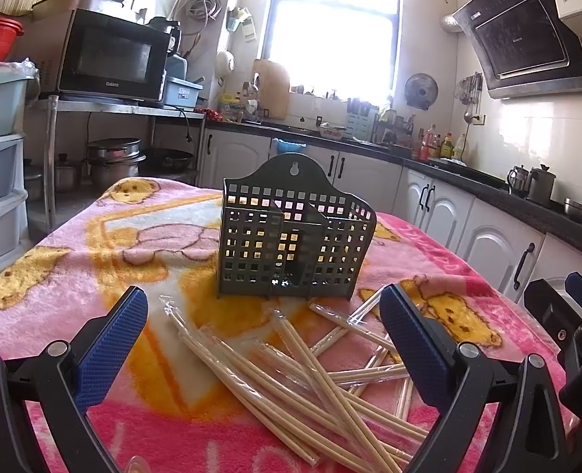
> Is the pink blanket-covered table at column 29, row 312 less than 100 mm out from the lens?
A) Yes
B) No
B) No
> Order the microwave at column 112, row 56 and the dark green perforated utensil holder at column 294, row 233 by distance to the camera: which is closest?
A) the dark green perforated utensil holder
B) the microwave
A) the dark green perforated utensil holder
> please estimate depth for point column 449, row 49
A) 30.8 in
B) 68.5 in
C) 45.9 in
B) 68.5 in
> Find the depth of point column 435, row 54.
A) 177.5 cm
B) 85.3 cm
A) 177.5 cm
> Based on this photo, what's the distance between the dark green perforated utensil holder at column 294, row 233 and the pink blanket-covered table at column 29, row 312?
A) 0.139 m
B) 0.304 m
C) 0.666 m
B) 0.304 m
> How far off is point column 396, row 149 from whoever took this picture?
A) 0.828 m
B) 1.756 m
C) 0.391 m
B) 1.756 m
